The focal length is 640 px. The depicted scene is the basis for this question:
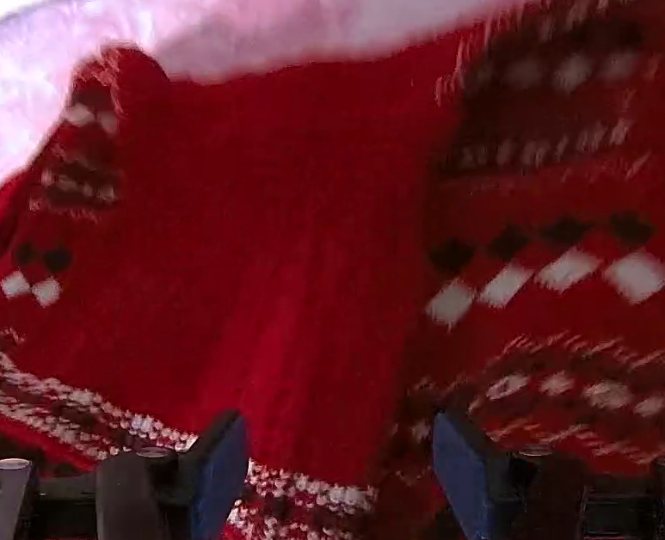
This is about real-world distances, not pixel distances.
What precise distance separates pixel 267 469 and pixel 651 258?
0.135 m

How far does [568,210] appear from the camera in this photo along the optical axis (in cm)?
20.2

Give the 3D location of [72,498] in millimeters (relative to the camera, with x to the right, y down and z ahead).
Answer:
(-37, 32, 82)

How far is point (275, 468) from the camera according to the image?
0.631 feet

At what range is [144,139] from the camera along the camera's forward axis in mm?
298

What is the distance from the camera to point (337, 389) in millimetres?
201

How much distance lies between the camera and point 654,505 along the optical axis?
3.07 inches

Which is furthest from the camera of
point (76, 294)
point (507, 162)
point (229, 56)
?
point (229, 56)

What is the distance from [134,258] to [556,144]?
0.178 m

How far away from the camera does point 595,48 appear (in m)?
0.228

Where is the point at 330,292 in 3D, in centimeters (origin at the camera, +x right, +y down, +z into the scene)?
(-0.1, 0.8, 21.8)

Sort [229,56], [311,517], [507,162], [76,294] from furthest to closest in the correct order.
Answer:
[229,56], [76,294], [507,162], [311,517]

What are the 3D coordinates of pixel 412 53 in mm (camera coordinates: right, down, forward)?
(34, -92, 261)

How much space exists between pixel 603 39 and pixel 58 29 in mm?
432

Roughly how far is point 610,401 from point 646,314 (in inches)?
1.13

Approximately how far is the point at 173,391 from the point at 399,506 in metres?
0.097

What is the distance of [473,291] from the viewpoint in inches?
8.14

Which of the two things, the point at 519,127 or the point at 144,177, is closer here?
the point at 519,127

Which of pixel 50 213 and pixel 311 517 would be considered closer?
pixel 311 517

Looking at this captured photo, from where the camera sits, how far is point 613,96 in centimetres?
21.5

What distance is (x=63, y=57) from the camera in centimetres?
44.4

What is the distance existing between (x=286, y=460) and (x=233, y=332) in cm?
5.8

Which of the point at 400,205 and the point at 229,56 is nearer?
the point at 400,205
